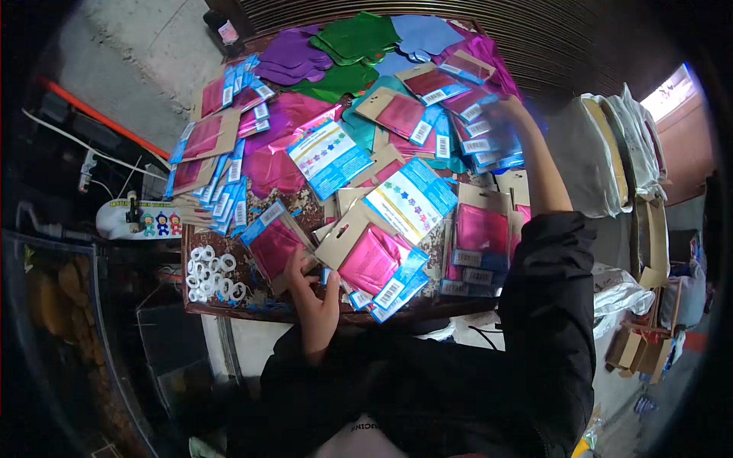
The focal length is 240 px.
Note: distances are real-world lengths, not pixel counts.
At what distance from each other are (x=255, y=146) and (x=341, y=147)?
0.20 meters

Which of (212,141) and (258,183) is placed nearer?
(212,141)

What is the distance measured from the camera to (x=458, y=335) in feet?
3.33

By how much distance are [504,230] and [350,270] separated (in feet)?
0.96

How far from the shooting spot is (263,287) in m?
0.43

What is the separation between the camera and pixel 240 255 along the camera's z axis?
0.44 m

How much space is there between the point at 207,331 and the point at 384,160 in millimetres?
1238

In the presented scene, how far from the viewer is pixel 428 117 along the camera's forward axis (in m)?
0.43

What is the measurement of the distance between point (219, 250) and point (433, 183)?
1.517 ft

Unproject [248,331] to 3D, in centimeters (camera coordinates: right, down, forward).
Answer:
(-62.9, 57.2, 111.3)

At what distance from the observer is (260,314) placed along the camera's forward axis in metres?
0.42

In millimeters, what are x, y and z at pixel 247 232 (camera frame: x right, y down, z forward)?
(-234, 9, 442)

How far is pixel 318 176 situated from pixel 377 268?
0.20 metres

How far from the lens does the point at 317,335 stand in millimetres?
317

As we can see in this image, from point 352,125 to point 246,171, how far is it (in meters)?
0.25

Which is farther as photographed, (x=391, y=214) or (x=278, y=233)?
(x=278, y=233)

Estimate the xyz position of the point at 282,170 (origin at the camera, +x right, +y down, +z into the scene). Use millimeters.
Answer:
(-162, -119, 453)

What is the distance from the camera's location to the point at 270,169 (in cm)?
45.0

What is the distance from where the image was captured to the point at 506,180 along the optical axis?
16.32 inches

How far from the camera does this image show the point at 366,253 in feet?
1.23
